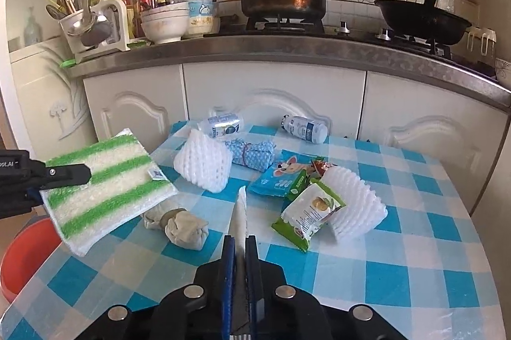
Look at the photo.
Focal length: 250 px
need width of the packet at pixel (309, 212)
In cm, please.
4.2
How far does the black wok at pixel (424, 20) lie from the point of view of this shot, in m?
0.398
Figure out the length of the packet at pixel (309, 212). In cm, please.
7.6
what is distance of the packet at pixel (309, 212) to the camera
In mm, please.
258
